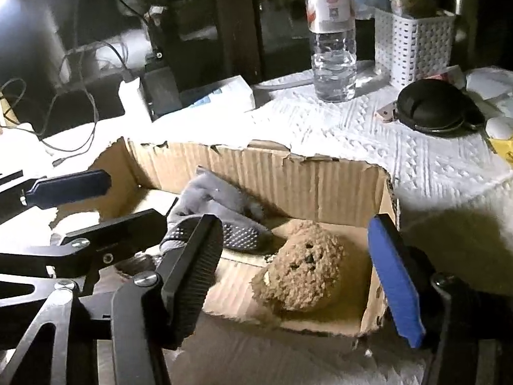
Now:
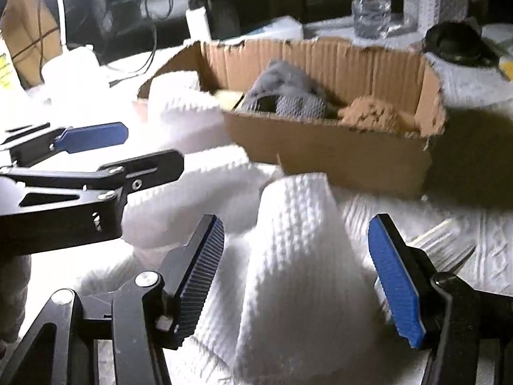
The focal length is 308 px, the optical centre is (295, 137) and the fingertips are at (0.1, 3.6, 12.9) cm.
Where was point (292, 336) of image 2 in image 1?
out of view
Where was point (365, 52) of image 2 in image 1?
[306, 163]
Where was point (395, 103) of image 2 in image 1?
[348, 223]
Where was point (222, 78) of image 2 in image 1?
[153, 177]
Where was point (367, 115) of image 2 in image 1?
[301, 261]
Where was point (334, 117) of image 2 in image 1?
[267, 249]
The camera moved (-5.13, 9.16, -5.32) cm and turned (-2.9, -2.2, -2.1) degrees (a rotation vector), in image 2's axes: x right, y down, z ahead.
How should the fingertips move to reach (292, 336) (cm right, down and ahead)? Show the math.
Match in image 1: out of view, so can't triangulate
Depth by eye ≈ 12.3 cm
Right of the camera ≈ -0.1 cm
Down from the camera ≈ 9.3 cm
Offset = (right, down, depth) − fingertips = (-0.1, 9.3, 12.3) − (0.1, 3.6, 12.9) = (-0.2, 5.7, -0.6) cm
Between the fingers? no
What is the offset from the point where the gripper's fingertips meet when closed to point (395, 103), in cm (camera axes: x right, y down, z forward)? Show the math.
Match in image 1: (348, 223)
Lens distortion: small
Without the rotation = (348, 223) rotated by (2.9, 2.2, 2.1) degrees = (357, 209)
Parallax in y = 209 − 103 = 106 px
Pixels from centre = 209 − 137 = 72 px
Depth = (focal length × move down − pixels from centre × move ahead) ÷ parallax = (308 × 9.16 − 72 × (-5.32)) ÷ 106 = (2821.28 − (-383.04)) ÷ 106 = 3204.32 ÷ 106 = 30.2 cm
Right of the camera ≈ 10.3 cm
Down from the camera ≈ -3.5 cm
Offset = (right, down, depth) − fingertips = (10.3, -3.5, 30.2) − (0.1, 3.6, 12.9) = (10.2, -7.1, 17.3) cm
Between the fingers? no
